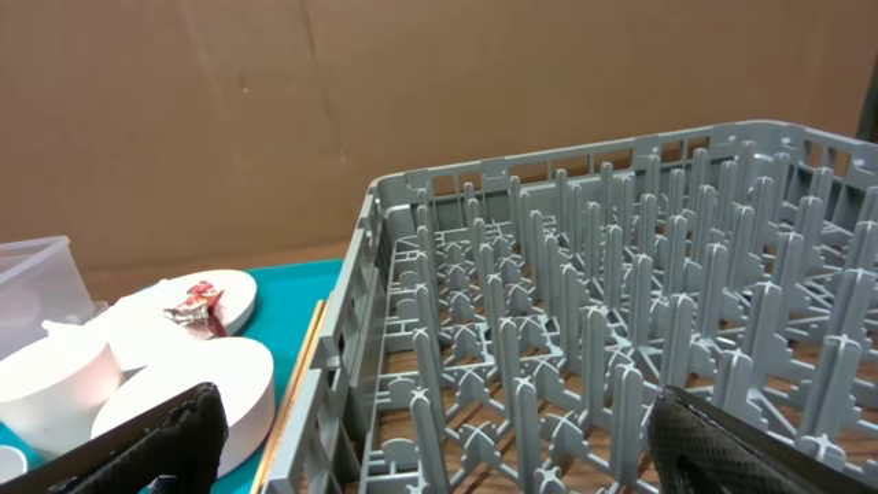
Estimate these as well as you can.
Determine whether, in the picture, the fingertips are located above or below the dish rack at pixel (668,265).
Below
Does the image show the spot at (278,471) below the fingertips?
Yes
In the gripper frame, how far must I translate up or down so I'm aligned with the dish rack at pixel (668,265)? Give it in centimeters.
down by 10.5
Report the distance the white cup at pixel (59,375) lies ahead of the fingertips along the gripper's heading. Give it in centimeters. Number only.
16.7
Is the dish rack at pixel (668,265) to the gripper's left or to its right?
right
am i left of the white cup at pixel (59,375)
No
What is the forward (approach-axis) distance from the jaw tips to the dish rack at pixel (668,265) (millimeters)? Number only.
274
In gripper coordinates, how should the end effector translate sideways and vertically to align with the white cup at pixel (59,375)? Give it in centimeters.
left by 26.1, down by 13.8
